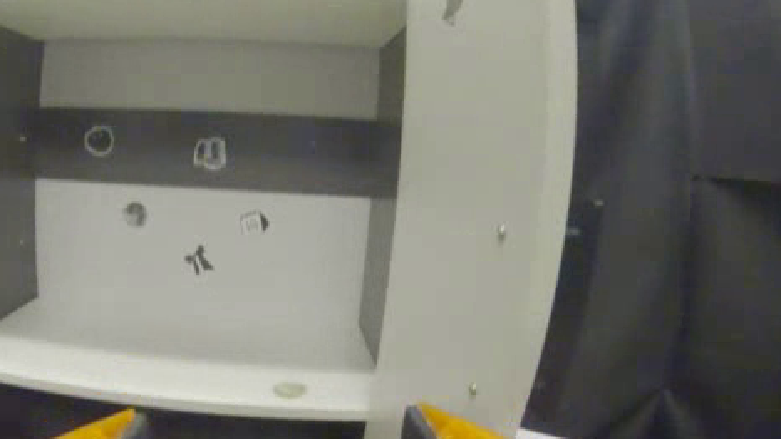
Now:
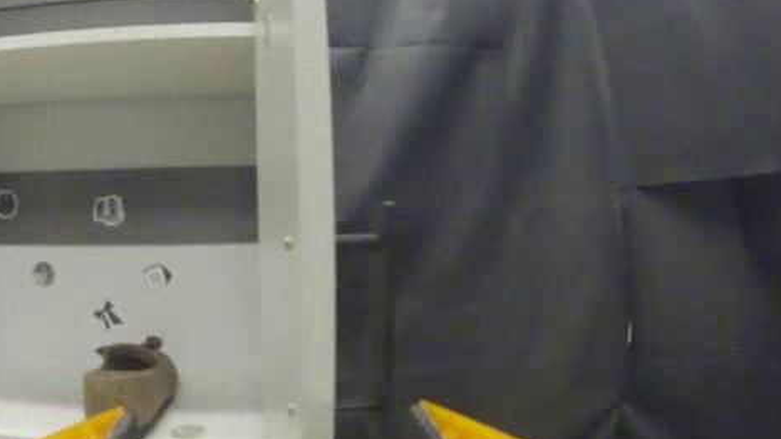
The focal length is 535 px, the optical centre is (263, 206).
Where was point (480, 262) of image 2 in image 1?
hidden
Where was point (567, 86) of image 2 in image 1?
[655, 70]
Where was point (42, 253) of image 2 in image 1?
[135, 194]
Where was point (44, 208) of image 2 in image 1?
[140, 147]
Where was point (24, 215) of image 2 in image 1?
[119, 153]
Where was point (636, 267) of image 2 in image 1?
[697, 257]
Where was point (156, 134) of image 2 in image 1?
[267, 82]
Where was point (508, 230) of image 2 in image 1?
[585, 205]
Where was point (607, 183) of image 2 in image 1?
[681, 171]
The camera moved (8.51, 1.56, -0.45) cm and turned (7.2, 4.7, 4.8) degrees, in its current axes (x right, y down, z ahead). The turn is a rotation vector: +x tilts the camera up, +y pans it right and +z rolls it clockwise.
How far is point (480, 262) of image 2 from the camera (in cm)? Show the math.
In image 1: hidden, so can't triangulate
Estimated depth: about 103.2 cm
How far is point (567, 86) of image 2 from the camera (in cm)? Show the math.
In image 1: (655, 70)
Lens distortion: too large to triangulate
Estimated depth: about 102.9 cm
